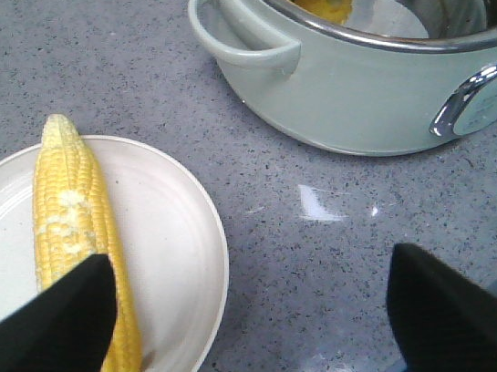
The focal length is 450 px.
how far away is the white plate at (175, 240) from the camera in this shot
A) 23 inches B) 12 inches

B

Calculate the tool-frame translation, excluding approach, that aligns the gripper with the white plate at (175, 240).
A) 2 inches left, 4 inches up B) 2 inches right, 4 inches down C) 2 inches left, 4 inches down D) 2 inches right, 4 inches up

C

